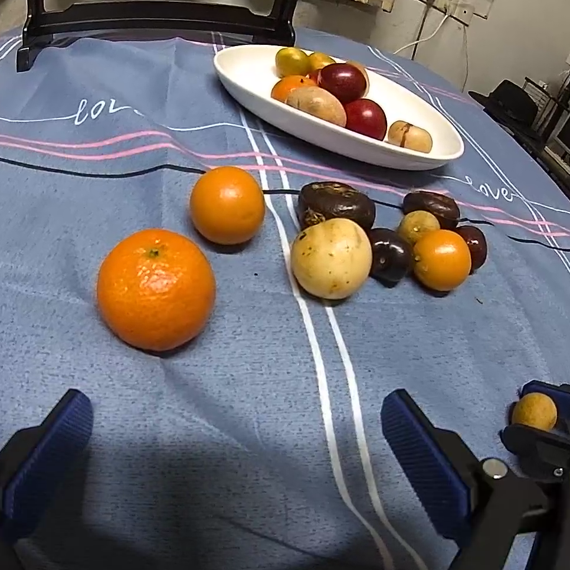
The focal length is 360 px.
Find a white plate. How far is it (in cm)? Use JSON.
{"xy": [246, 69], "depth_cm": 32.6}
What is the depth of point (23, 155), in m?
0.198
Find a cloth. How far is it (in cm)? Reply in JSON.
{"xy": [239, 524], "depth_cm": 9.8}
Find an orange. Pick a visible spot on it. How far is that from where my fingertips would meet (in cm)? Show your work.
Where the fingertips would meet: pixel (234, 382), depth ≈ 13.1 cm
Orange: pixel (154, 279), depth ≈ 12.1 cm
Forward = object depth - fingertip depth = 12.1 - 13.1 = -1.0 cm
Right of the fingertips ≈ -2.7 cm
Down from the fingertips ≈ -3.7 cm
Total distance = √(forward² + right² + down²) = √((-1.0)² + (-2.7)² + (-3.7)²) = 4.7 cm
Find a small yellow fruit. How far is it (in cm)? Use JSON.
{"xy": [534, 410], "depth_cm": 12.8}
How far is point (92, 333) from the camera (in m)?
0.133
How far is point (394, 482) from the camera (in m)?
0.120
